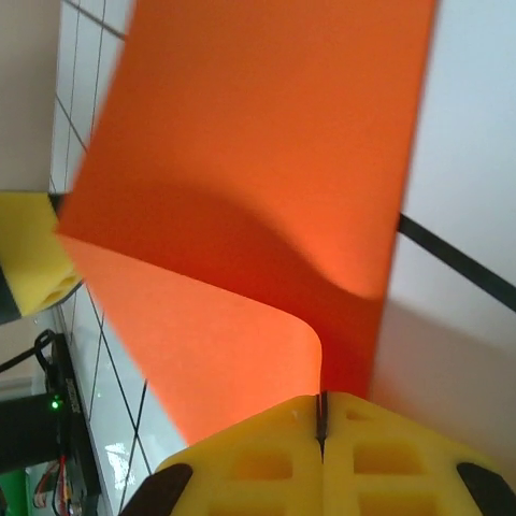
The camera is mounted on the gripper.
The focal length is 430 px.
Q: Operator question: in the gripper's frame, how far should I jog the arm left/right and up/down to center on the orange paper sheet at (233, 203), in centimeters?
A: 2.4cm to the left and 3.5cm up
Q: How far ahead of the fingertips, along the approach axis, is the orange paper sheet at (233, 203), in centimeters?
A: Approximately 4.4cm
